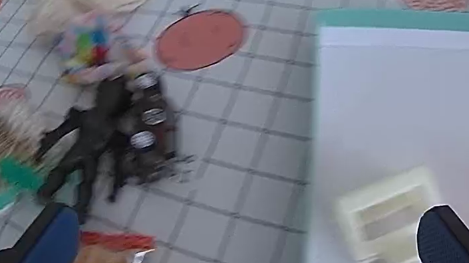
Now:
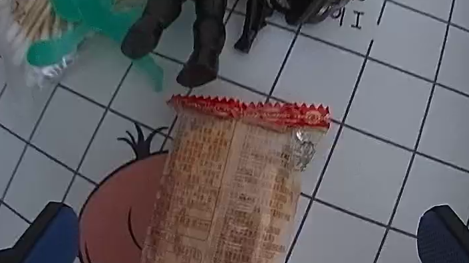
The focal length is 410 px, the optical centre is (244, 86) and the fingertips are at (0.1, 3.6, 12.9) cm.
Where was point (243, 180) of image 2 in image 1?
out of view
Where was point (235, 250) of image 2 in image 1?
out of view
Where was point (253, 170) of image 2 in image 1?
out of view
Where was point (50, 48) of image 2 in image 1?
[0, 199]
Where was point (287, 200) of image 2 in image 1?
out of view
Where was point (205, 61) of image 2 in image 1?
[80, 210]
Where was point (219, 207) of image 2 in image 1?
out of view
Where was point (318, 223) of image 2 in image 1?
out of view
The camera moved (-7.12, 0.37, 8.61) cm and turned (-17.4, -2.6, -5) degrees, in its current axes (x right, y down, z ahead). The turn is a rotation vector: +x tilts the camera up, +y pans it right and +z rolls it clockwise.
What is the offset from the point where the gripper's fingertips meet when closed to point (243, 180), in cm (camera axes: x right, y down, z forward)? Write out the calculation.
Same point in image 1: out of view, so can't triangulate
Depth ≈ 11.9 cm
Right of the camera = (x − centre x) × depth / focal length = (243 − 244) × 11.9 / 410 = 0.0 cm
Down from the camera = (y − centre y) × depth / focal length = (180 − 86) × 11.9 / 410 = 2.7 cm
From the fingertips = (right, down, depth) − fingertips = (0.0, 2.7, 11.9) − (0.1, 3.6, 12.9) = (-0.1, -0.9, -1.0) cm
Is that point where the fingertips would close? maybe
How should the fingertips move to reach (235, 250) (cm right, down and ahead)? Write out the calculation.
Same point in image 1: out of view, so can't triangulate
Depth ≈ 11.1 cm
Right of the camera ≈ -0.3 cm
Down from the camera ≈ 4.7 cm
From the fingertips = (right, down, depth) − fingertips = (-0.3, 4.7, 11.1) − (0.1, 3.6, 12.9) = (-0.4, 1.1, -1.8) cm
Is that point where the fingertips would close? yes
